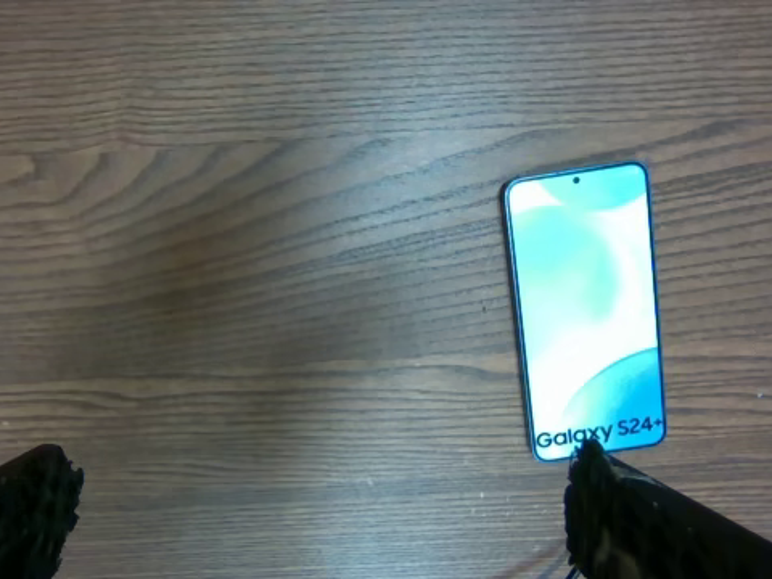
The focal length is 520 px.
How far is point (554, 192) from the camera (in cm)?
27.1
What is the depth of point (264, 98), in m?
0.270
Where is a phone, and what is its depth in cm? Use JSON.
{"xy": [578, 211], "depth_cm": 27.2}
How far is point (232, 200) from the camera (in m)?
0.277
